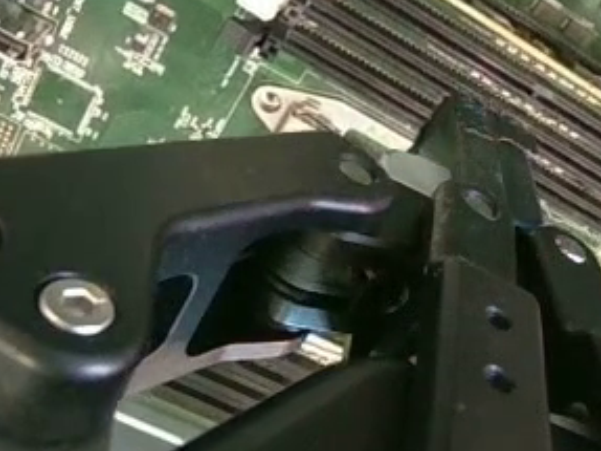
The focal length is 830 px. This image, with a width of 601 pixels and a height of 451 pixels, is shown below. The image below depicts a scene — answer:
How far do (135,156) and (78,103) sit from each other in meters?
0.135

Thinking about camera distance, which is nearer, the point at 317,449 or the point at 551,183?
the point at 317,449

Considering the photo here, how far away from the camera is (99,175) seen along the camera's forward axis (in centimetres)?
9.0

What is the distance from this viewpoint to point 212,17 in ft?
0.667

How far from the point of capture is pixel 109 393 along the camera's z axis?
7.3cm

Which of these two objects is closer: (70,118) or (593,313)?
(593,313)

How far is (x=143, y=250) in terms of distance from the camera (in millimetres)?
83

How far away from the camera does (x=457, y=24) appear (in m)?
0.193

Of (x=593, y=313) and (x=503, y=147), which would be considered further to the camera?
(x=503, y=147)

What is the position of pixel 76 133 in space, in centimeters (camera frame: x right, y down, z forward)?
(-5.8, -2.4, 22.7)

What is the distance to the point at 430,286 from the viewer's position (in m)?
0.095

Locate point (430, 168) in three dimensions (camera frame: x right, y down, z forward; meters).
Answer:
(0.021, -0.009, 0.131)

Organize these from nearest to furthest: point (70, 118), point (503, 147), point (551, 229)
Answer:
point (551, 229)
point (503, 147)
point (70, 118)

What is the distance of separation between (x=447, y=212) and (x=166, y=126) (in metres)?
0.123

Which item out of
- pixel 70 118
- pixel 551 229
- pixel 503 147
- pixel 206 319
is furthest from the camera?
pixel 70 118

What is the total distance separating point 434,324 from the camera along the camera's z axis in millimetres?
87

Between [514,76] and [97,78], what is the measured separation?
10.4 cm

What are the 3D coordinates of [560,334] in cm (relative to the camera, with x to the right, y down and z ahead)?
(3.2, 1.4, 10.1)

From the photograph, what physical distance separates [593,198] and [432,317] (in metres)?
0.144

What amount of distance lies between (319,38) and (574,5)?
6.1 cm

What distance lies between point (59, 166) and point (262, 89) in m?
0.126

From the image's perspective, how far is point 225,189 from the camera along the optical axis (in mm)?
96

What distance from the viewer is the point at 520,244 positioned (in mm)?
121
